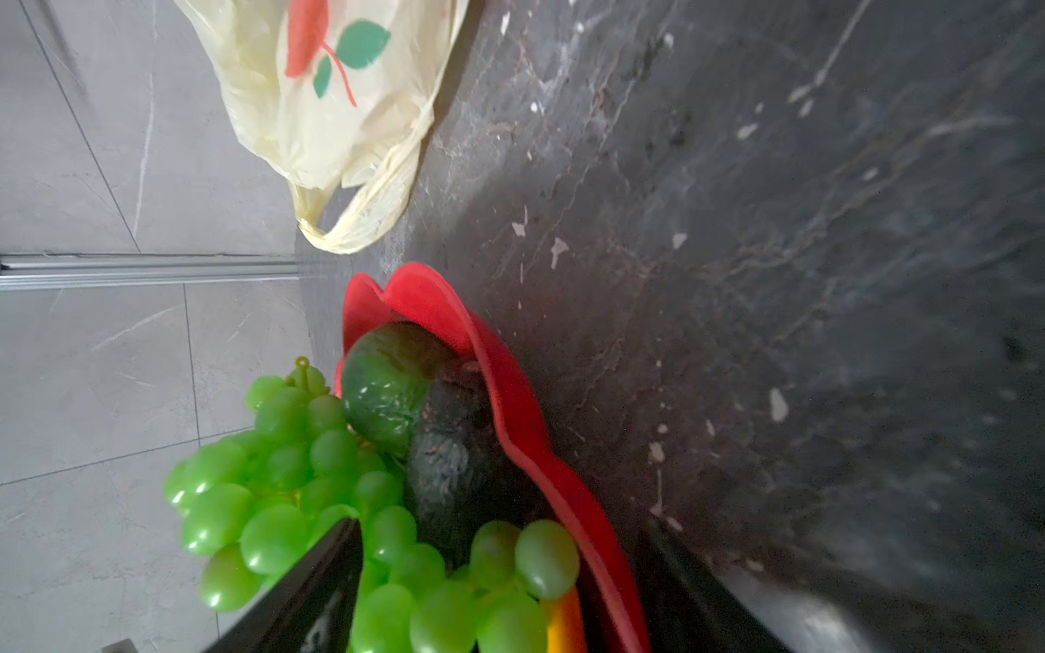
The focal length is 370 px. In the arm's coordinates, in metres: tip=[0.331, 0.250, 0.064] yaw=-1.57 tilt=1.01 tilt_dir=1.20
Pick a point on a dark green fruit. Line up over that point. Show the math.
Dark green fruit: at (389, 389)
Spot straight below the gripper: (625, 470)
Offset right in the picture ≈ -0.072 m
Offset up in the picture ≈ 0.017 m
Picture right, in the arm's axes = (cos(yaw), sin(yaw)) = (cos(-1.57), sin(-1.57)) = (0.001, -1.000)
Picture up, in the arm's axes = (-sin(yaw), cos(yaw)) = (1.000, 0.001)
Move = offset right × picture right + offset up × picture up = -0.072 × (0.001, -1.000) + 0.017 × (1.000, 0.001) = (0.017, 0.072) m
Target = tip + move = (0.331, 0.250) + (0.017, 0.072) = (0.348, 0.322) m
Distance to move = √(0.017² + 0.072²) = 0.074 m
Lined up already (within 0.02 m)? 0.074 ≥ 0.02, so no
